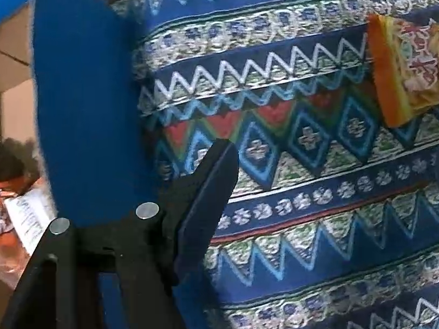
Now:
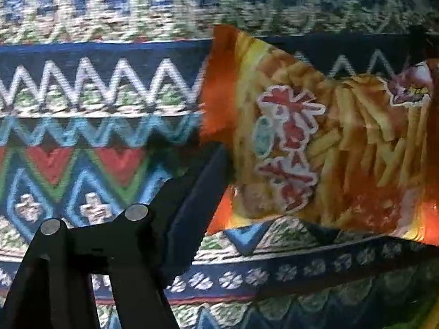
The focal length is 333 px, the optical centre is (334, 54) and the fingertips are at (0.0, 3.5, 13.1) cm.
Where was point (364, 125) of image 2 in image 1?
out of view
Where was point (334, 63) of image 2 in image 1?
[428, 23]
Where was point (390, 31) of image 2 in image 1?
out of view
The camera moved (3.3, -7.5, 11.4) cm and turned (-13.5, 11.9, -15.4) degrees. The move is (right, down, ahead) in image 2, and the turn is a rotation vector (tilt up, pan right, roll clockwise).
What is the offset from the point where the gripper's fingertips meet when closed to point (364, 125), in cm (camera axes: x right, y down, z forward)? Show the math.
Match in image 1: out of view, so can't triangulate
Depth ≈ 10.6 cm
Right of the camera = (x - centre x) × depth / focal length = (364 - 334) × 10.6 / 333 = 1.0 cm
Down from the camera = (y - centre y) × depth / focal length = (125 - 54) × 10.6 / 333 = 2.3 cm
Offset = (right, down, depth) - fingertips = (1.0, 2.3, 10.6) - (0.0, 3.5, 13.1) = (1.0, -1.2, -2.5) cm
Between the fingers? maybe
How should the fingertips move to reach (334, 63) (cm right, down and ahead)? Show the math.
Match in image 1: (428, 23)
Lens distortion: small
Corrected for the turn = (428, 23) rotated by (13.5, -11.9, 15.4) degrees = (375, -38)
Shift in y = -38 - 63 = -101 px
Pixels from centre = -38 - 54 = -92 px
Depth = (focal length × move down - pixels from centre × move ahead) / shift = (333 × (-7.5) - (-92) × 11.4) / (-101) = (-2497.5 - (-1048.8)) / (-101) = -1448.7 / (-101) = 14.3 cm
Right of the camera = (x - centre x) × depth / focal length = (334 - 334) × 14.3 / 333 = 0.0 cm
Down from the camera = (y - centre y) × depth / focal length = (63 - 54) × 14.3 / 333 = 0.4 cm
Offset = (right, down, depth) - fingertips = (0.0, 0.4, 14.3) - (0.0, 3.5, 13.1) = (0.0, -3.1, 1.2) cm
Between the fingers? no
